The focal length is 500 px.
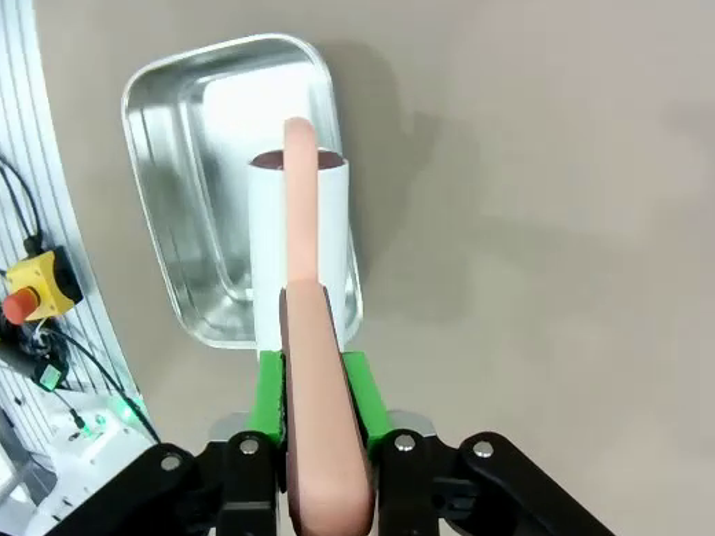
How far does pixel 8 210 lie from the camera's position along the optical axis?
0.565m

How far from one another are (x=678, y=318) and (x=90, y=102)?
46.4cm

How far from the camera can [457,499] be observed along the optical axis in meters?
0.101

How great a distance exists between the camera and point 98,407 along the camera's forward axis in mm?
658

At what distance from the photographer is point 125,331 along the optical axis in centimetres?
40.8

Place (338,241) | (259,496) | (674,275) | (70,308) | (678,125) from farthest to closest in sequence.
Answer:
(70,308), (674,275), (678,125), (338,241), (259,496)

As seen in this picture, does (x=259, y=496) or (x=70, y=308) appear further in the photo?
(x=70, y=308)

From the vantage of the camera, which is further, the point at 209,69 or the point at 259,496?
the point at 209,69

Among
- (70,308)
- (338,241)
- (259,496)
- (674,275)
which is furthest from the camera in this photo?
(70,308)

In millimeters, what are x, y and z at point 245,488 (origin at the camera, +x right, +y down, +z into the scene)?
(-21, 43, 89)

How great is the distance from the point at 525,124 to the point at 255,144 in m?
0.172

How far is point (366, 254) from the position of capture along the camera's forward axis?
333 millimetres

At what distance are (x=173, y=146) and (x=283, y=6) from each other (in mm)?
118

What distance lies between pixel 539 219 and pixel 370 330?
14.1cm

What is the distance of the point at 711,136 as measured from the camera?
25.2cm

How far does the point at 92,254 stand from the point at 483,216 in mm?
313

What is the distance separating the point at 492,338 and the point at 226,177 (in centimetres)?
21.6

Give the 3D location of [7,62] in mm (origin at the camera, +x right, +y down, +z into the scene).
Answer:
(-437, -260, 477)

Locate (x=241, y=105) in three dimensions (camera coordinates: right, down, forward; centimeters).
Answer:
(-7.5, -10.6, 30.6)

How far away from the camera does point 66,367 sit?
64.8 cm

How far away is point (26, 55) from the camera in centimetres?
46.9

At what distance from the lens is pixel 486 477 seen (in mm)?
97

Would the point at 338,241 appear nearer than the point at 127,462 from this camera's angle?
Yes
